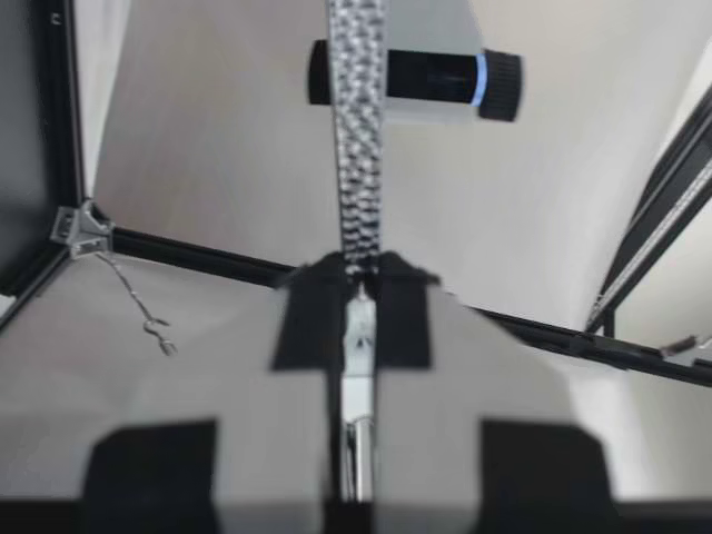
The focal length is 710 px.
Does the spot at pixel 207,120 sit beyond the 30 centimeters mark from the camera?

yes

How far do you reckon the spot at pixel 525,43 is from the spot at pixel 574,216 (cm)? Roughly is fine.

17 centimeters

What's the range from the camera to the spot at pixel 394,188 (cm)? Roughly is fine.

70 centimeters

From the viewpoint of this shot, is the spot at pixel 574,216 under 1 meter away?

yes

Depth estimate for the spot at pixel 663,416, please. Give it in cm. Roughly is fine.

74 centimeters

